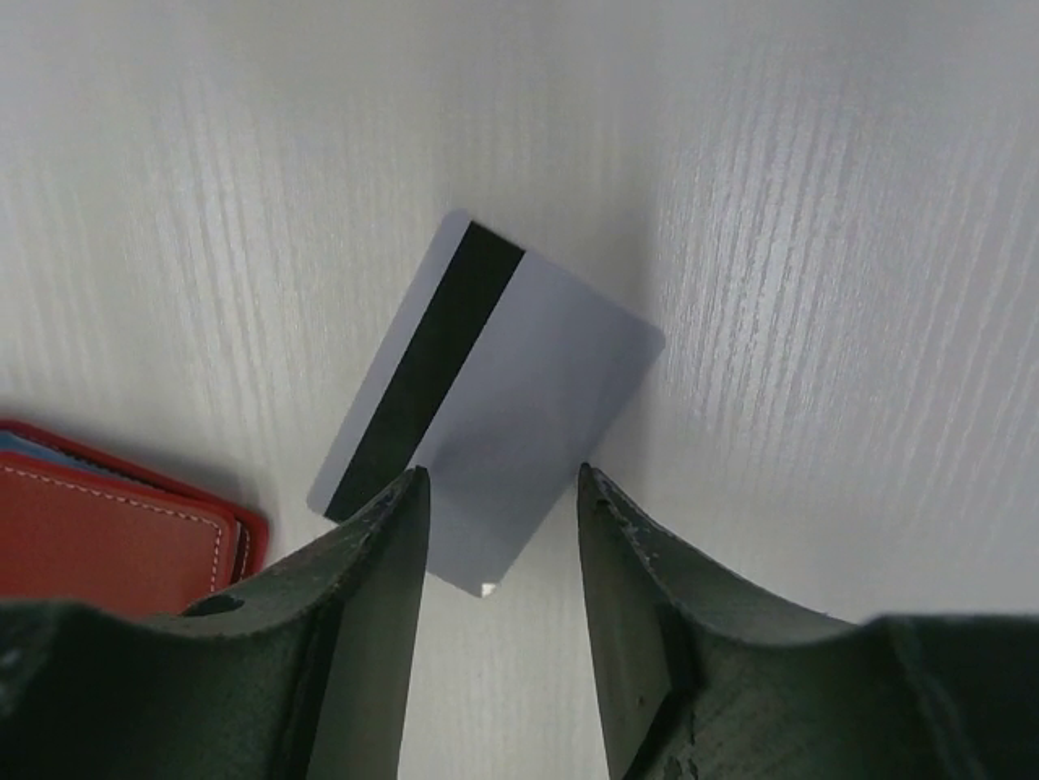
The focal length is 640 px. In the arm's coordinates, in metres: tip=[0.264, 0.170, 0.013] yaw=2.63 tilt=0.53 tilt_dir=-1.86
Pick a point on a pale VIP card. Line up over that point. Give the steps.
Pale VIP card: at (507, 366)
Where the gripper would land: (506, 473)
Offset right in the image ≈ 0.000 m
Offset up in the image ≈ 0.028 m
Image right, in the arm's axes = (cos(yaw), sin(yaw)) = (cos(2.63), sin(2.63)) = (-0.872, 0.490)
Image up, in the arm's axes = (-sin(yaw), cos(yaw)) = (-0.490, -0.872)
Move = offset right × image right + offset up × image up = 0.000 × (-0.872, 0.490) + 0.028 × (-0.490, -0.872) = (-0.014, -0.024) m
New position = tip + move = (0.264, 0.170) + (-0.014, -0.024) = (0.250, 0.146) m
Distance to move = √((-0.014)² + (-0.024)²) = 0.028 m
Lined up to begin with (within 0.02 m)? 0.028 ≥ 0.02, so no
